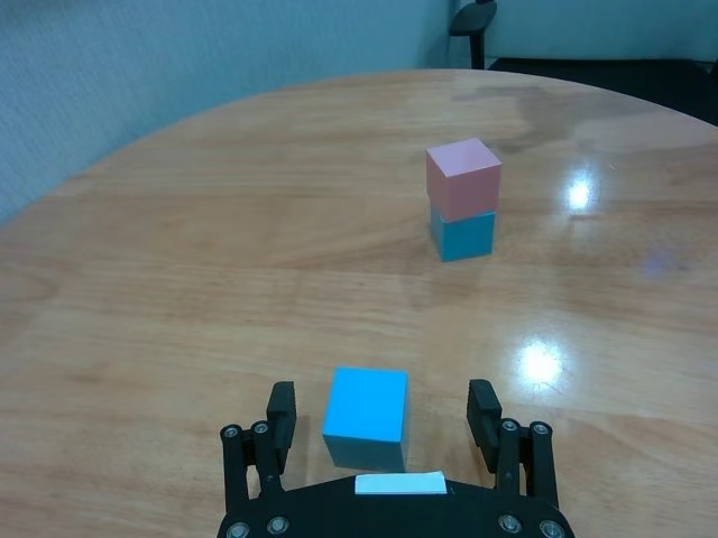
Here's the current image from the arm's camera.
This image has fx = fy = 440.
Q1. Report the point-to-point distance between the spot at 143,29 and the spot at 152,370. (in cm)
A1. A straight line from the spot at 143,29 to the spot at 152,370 would be 37.7 cm long.

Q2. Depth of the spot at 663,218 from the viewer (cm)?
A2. The camera is separated from the spot at 663,218 by 26.2 cm.

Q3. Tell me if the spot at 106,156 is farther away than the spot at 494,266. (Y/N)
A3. Y.

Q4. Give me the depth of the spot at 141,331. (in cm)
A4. The spot at 141,331 lies at roughly 25.5 cm from the camera.

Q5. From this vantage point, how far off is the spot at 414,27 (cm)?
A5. Looking through the camera, the spot at 414,27 is about 103.6 cm away.

